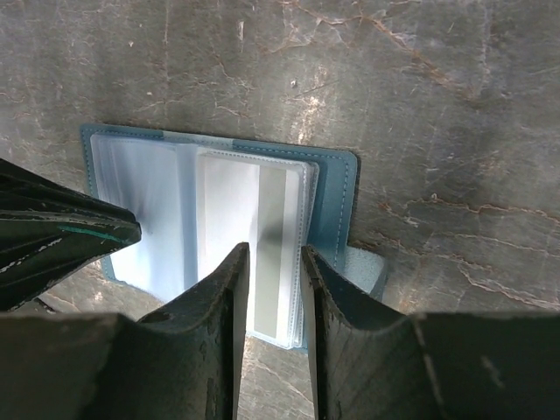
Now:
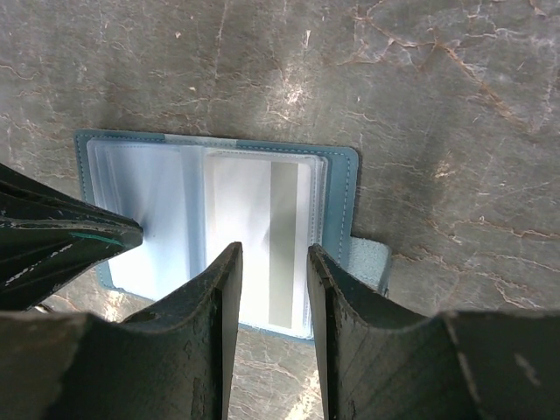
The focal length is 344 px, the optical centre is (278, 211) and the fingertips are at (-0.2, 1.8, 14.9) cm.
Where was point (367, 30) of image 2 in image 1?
[295, 13]
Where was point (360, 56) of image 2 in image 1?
[291, 40]
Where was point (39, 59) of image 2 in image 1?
[25, 83]
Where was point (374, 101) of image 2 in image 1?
[311, 85]
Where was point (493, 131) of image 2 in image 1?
[432, 101]
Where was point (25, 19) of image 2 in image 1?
[11, 48]
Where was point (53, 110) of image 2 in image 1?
[41, 128]
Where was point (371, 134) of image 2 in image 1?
[312, 118]
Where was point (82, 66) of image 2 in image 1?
[59, 84]
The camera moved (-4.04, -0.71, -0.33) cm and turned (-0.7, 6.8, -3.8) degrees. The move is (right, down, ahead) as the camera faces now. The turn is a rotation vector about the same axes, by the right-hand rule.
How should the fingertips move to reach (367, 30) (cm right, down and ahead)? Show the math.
Same point in image 1: (295, 13)
Lens distortion: small
With the camera's turn undone = (295, 13) rotated by (0.7, -6.8, 3.8) degrees = (267, 8)
Parallax in x = 267 - 367 = -100 px
Pixels from centre = 267 - 278 = -11 px
Depth = (focal length * move right - pixels from centre * move ahead) / parallax = (344 * (-4.04) - (-11) * (-0.33)) / (-100) = (-1389.76 - 3.63) / (-100) = -1393.39 / (-100) = 13.9 cm
Right of the camera = (x - centre x) * depth / focal length = (367 - 278) * 13.9 / 344 = 3.6 cm
Down from the camera = (y - centre y) * depth / focal length = (30 - 211) * 13.9 / 344 = -7.3 cm
From the fingertips = (right, down, depth) - fingertips = (3.6, -7.3, 13.9) - (-0.2, 1.8, 14.9) = (3.8, -9.1, -1.0) cm
Between the fingers? no
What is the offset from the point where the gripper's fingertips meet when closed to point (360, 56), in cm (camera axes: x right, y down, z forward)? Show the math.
Same point in image 1: (291, 40)
Lens distortion: small
With the camera's turn undone = (291, 40) rotated by (0.7, -6.8, 3.8) degrees = (262, 35)
Parallax in x = 262 - 360 = -98 px
Pixels from centre = 262 - 278 = -16 px
Depth = (focal length * move right - pixels from centre * move ahead) / parallax = (344 * (-4.04) - (-16) * (-0.33)) / (-98) = (-1389.76 - 5.28) / (-98) = -1395.04 / (-98) = 14.2 cm
Right of the camera = (x - centre x) * depth / focal length = (360 - 278) * 14.2 / 344 = 3.4 cm
Down from the camera = (y - centre y) * depth / focal length = (56 - 211) * 14.2 / 344 = -6.4 cm
From the fingertips = (right, down, depth) - fingertips = (3.4, -6.4, 14.2) - (-0.2, 1.8, 14.9) = (3.6, -8.2, -0.7) cm
Between the fingers? no
